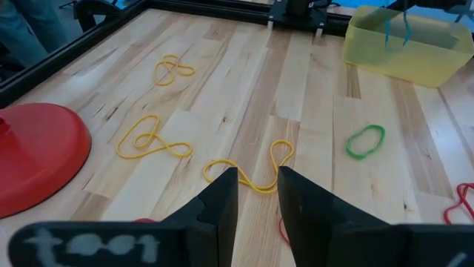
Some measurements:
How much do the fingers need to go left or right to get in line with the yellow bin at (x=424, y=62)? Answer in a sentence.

Centering the tool tip on the yellow bin at (x=424, y=62) calls for a sideways translation of 0.29 metres right.

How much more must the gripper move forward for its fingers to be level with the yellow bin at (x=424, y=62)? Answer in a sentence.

Along the tool axis, the yellow bin at (x=424, y=62) sits beyond the tool tip by 0.31 metres.

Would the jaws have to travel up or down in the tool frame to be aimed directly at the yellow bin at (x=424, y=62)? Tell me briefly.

You'd move up.

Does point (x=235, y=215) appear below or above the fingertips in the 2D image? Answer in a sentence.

Point (x=235, y=215) appears below the fingertips in the 2D image.

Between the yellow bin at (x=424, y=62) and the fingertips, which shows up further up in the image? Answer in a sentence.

In the image, the yellow bin at (x=424, y=62) appears further up.

